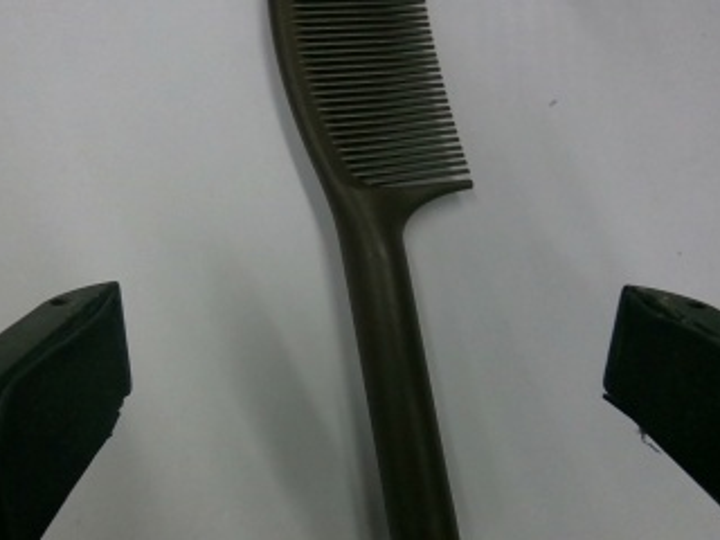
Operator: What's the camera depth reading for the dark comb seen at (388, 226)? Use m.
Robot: 0.143 m
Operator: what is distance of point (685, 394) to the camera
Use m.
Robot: 0.079 m
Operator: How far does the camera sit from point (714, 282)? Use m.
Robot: 0.173 m
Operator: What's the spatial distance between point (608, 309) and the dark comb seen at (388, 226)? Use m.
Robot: 0.080 m
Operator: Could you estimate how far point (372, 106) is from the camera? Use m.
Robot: 0.152 m
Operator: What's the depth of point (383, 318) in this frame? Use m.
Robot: 0.140 m
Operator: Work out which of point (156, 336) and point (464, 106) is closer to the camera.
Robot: Point (156, 336)
